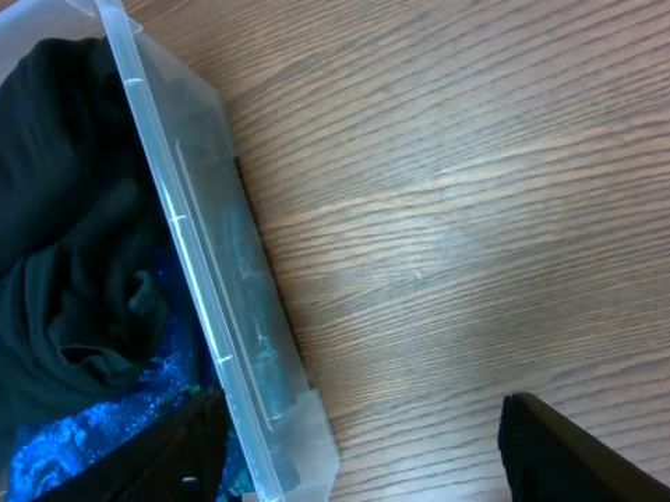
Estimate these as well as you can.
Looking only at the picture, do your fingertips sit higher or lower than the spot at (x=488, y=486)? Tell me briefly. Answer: In the picture, the fingertips appear higher than the spot at (x=488, y=486).
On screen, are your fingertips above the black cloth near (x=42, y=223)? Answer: No.
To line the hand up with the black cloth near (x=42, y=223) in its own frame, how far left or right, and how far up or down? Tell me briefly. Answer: Move 18.8 centimetres left and 2.4 centimetres down.
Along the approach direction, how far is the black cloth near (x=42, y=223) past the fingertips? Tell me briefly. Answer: 17.1 centimetres ahead.
